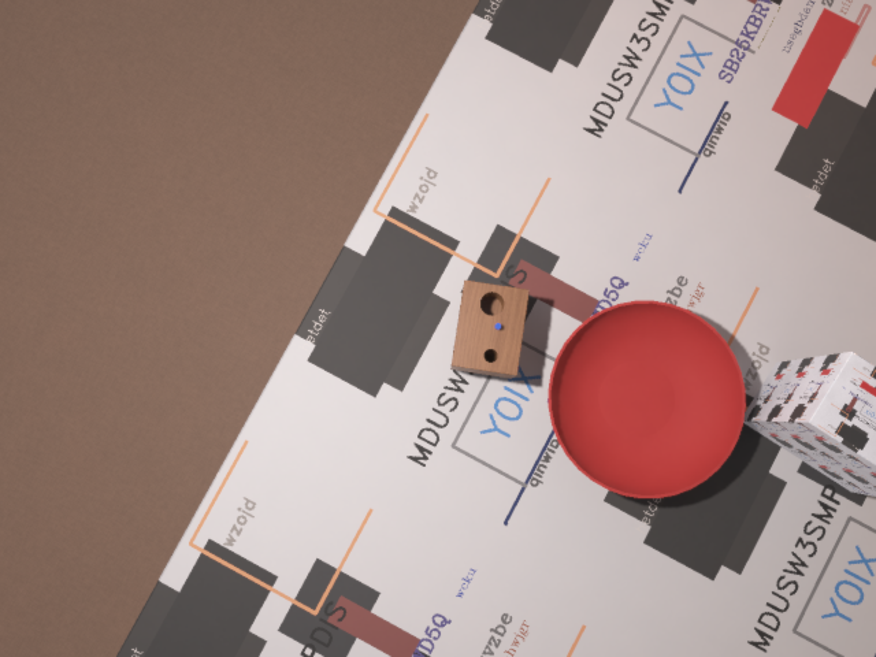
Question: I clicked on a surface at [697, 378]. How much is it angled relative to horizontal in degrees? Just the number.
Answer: 31

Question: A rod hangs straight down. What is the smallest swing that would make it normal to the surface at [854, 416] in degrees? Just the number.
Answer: 0

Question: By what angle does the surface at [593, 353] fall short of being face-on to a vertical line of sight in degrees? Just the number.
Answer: 32

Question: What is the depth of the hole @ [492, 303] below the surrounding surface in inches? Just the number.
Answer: 1.4

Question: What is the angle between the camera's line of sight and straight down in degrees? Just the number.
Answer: 5

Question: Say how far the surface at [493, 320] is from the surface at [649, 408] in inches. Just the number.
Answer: 7.8

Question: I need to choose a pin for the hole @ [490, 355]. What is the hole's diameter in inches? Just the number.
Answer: 0.5

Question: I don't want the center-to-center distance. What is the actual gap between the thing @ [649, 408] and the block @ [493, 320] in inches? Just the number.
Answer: 1.4

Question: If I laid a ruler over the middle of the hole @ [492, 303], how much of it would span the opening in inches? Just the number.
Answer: 0.9

